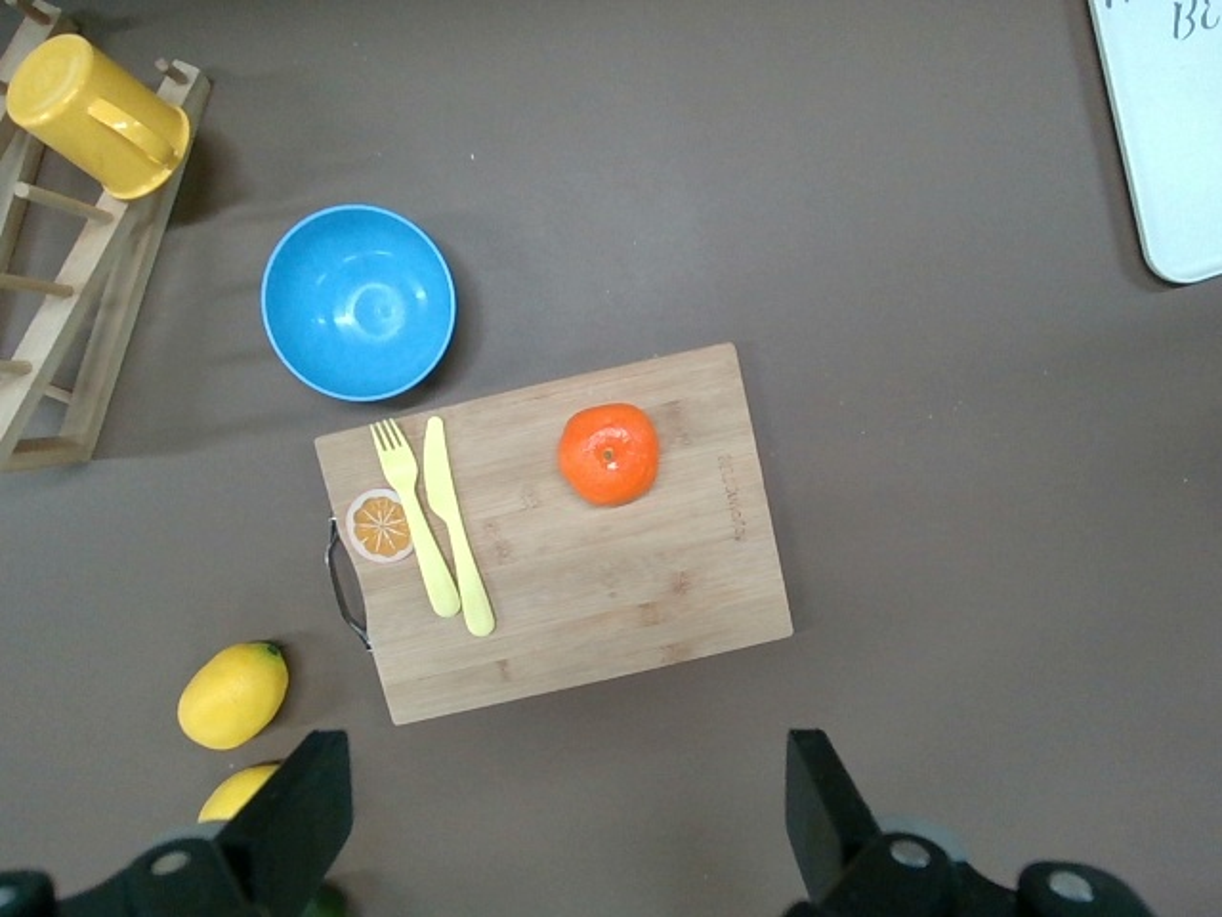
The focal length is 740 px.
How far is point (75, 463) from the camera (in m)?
0.573
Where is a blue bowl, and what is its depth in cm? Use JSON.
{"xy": [358, 287], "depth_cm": 55.1}
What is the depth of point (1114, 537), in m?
0.599
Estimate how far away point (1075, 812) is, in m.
0.621
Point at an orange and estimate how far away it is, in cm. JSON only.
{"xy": [608, 440], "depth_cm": 51.9}
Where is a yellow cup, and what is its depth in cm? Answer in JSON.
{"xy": [73, 96], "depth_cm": 43.1}
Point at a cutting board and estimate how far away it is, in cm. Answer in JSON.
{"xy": [659, 581], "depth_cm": 58.2}
